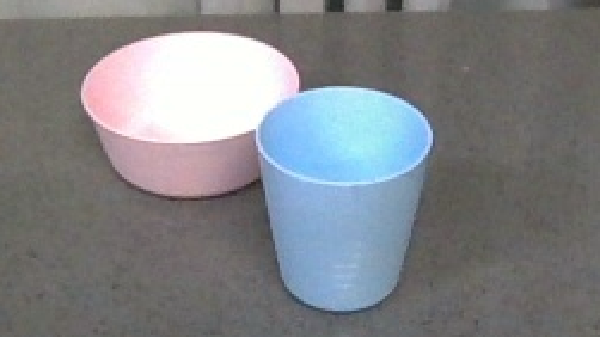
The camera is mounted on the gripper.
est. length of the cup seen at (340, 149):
10.2 centimeters
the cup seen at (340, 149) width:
6.6 centimeters
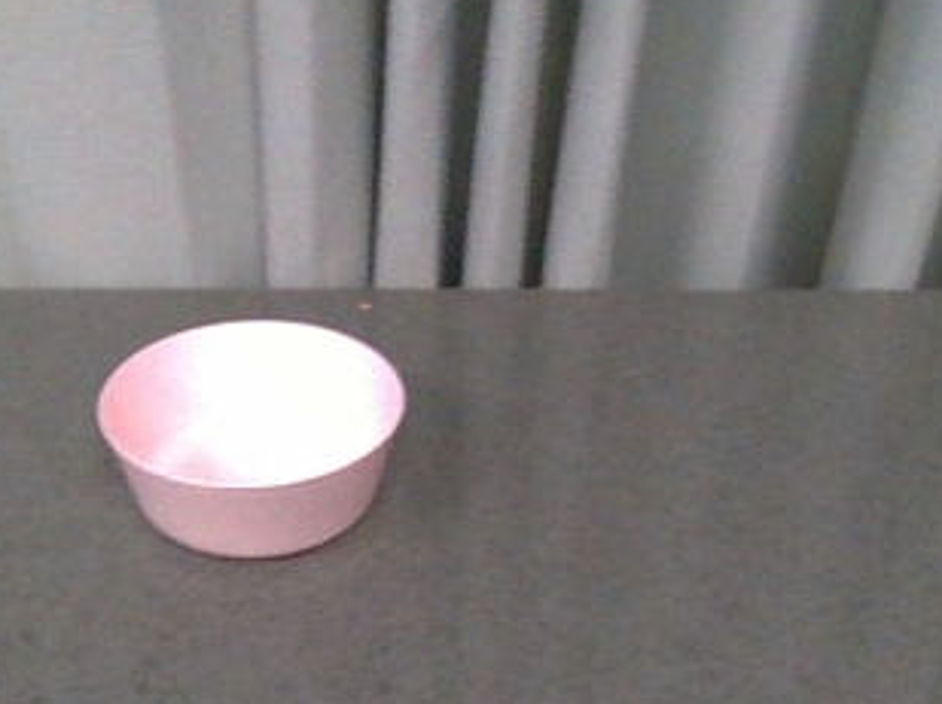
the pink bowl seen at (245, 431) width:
11.1 centimeters
